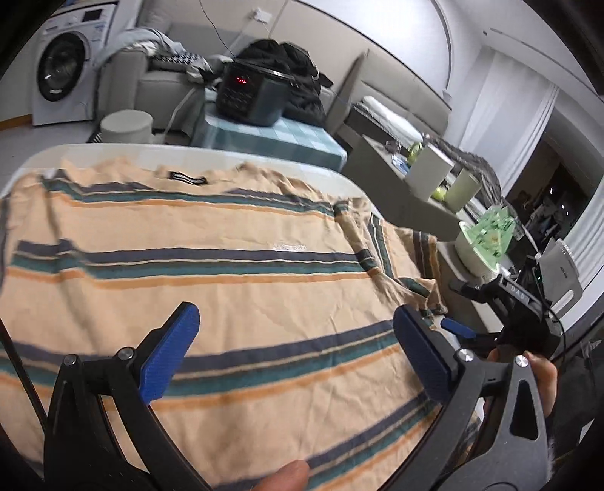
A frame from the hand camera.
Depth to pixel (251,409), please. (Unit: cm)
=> About 14.6 cm
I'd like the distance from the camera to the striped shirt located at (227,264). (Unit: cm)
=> About 23.8 cm
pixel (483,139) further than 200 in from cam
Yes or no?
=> No
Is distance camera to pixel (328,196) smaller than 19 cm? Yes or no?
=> No
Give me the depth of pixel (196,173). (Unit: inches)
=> About 12.5 in
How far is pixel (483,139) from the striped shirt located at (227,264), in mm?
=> About 4115 mm
